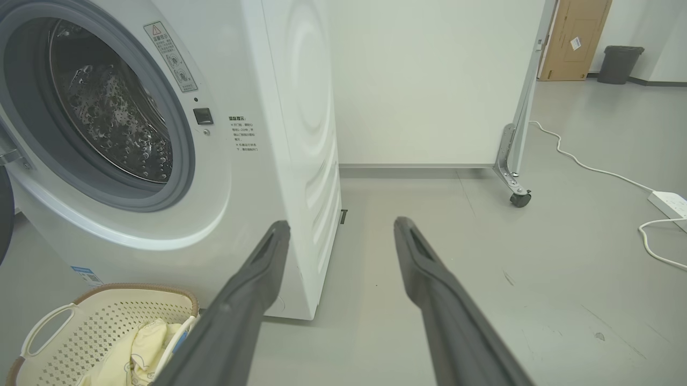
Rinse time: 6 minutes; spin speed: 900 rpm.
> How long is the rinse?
The rinse lasts 6 minutes.
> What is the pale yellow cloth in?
A plastic laundry basket
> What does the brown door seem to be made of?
Wood
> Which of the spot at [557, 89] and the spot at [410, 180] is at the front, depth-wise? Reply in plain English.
the spot at [410, 180]
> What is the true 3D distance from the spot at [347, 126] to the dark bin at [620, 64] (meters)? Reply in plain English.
2.918 m or so.
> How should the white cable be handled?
Gently, without yanking it
